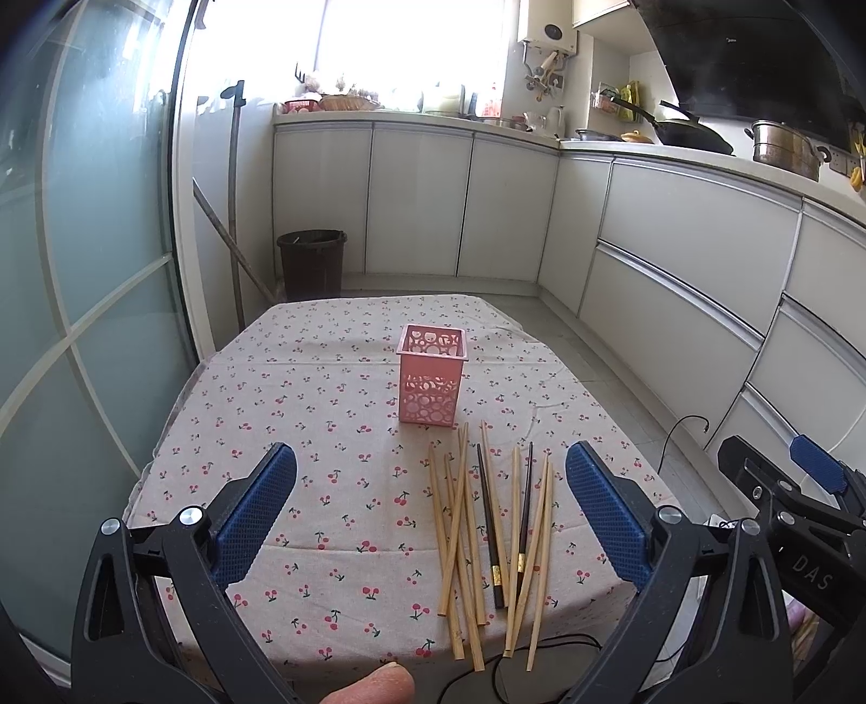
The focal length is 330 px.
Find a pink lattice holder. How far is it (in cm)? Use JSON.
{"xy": [437, 394], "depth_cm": 38.2}
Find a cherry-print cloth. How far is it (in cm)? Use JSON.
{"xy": [338, 595], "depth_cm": 21.6}
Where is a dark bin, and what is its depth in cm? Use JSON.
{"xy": [311, 255], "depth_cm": 104.3}
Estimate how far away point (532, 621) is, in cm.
20.4
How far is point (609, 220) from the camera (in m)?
0.980
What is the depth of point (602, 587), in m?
0.226
